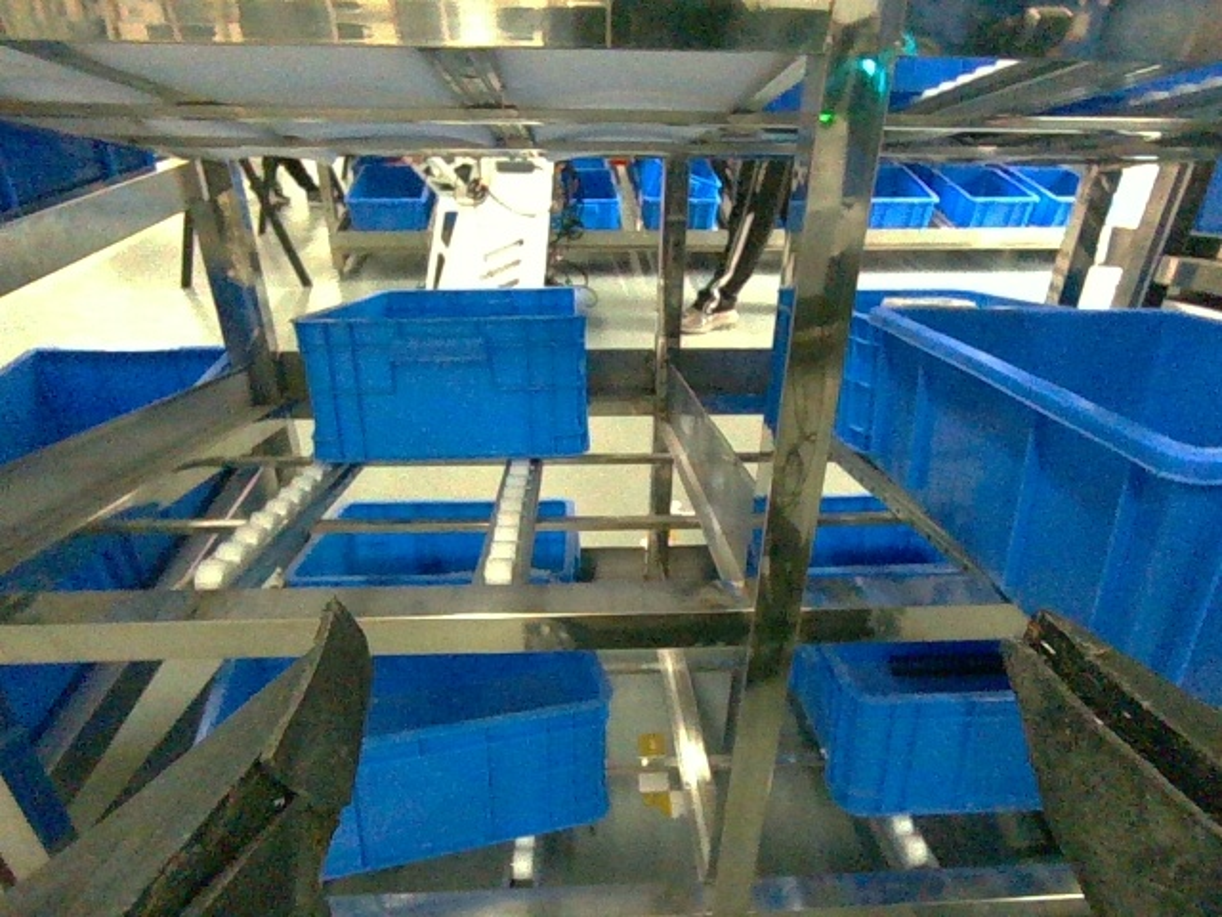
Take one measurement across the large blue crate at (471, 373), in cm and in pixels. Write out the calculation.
Actual span ≈ 30.4 cm
Endpoints: (307, 377), (586, 371)
Apparent span = sqrt((586 - 307)^2 + (377 - 371)^2) = 279 px
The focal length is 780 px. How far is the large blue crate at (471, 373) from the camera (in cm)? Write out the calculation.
Depth = focal length * actual span / apparent span = 780 * 30.4 / 279 = 85.0 cm
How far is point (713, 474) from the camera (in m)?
0.85
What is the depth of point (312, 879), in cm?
8.8
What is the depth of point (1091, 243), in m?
1.19
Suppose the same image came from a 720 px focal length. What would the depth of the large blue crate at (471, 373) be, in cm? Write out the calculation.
Depth = focal length * actual span / apparent span = 720 * 30.4 / 279 = 78.5 cm
